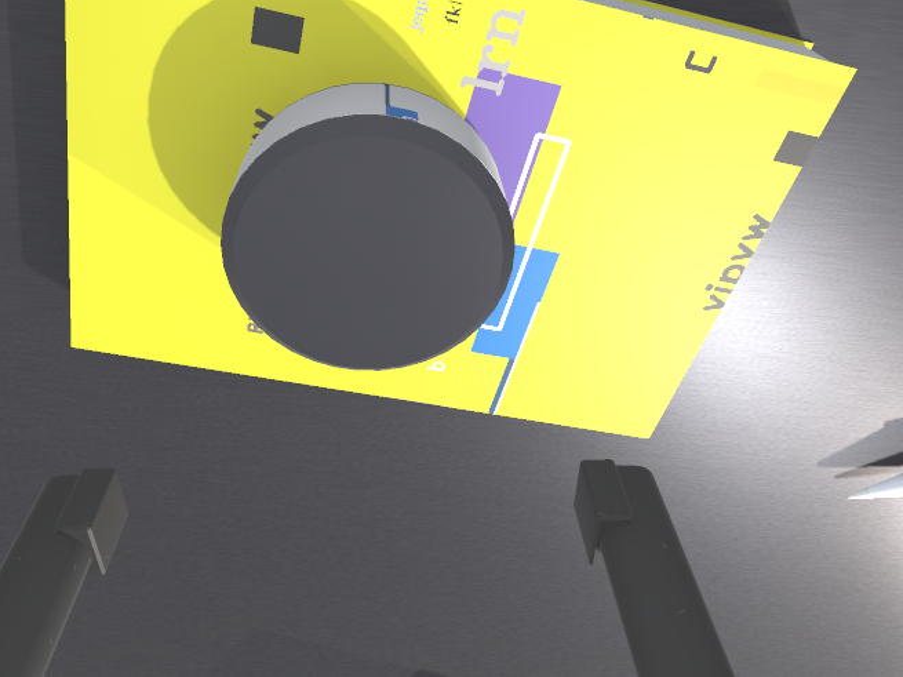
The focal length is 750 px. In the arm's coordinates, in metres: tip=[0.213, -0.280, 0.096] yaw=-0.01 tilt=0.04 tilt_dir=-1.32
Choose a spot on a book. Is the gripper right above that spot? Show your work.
Book: pixel (543, 79)
Where the gripper would land: (360, 261)
Offset right in the picture ≈ 0.055 m
Offset up in the picture ≈ 0.040 m
Picture right, in the arm's axes = (cos(yaw), sin(yaw)) = (cos(-0.01), sin(-0.01)) = (1.000, -0.010)
Picture up, in the arm's axes = (-sin(yaw), cos(yaw)) = (0.010, 1.000)
Move = offset right × picture right + offset up × picture up = 0.055 × (1.000, -0.010) + 0.040 × (0.010, 1.000) = (0.055, 0.039) m
Target = tip + move = (0.213, -0.280) + (0.055, 0.039) = (0.268, -0.241) m
Length of the move = √(0.055² + 0.039²) = 0.067 m
Lined up (within 0.02 m)? 0.067 ≥ 0.02, so no
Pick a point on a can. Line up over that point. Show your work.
Can: pixel (368, 228)
Where the gripper would land: (360, 261)
Offset right in the picture ≈ 0.002 m
Offset up in the picture ≈ 0.010 m
Picture right, in the arm's axes = (cos(yaw), sin(yaw)) = (cos(-0.01), sin(-0.01)) = (1.000, -0.010)
Picture up, in the arm's axes = (-sin(yaw), cos(yaw)) = (0.010, 1.000)
Move = offset right × picture right + offset up × picture up = 0.002 × (1.000, -0.010) + 0.010 × (0.010, 1.000) = (0.002, 0.010) m
Target = tip + move = (0.213, -0.280) + (0.002, 0.010) = (0.215, -0.270) m
Length of the move = √(0.002² + 0.010²) = 0.010 m
Already lined up (within 0.02 m)? 0.010 < 0.02, so yes
